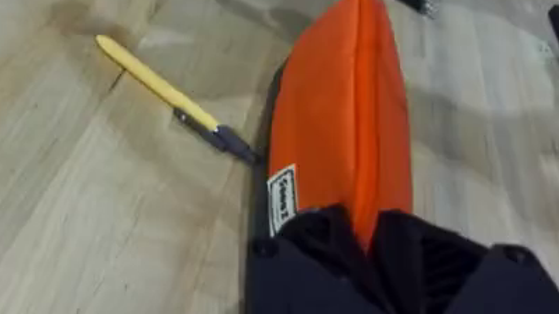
Looking through the camera, the spot at pixel (59, 126) is about 29 cm away.
The direct distance between the spot at pixel (13, 88) and the spot at pixel (186, 78) works out to 11 cm.
From the lens, the spot at pixel (87, 264) is about 24 cm away.
The scene depth at the spot at pixel (186, 78) is 36 cm.
The segment joining the spot at pixel (59, 126) and the spot at pixel (193, 30) has a length of 15 cm.
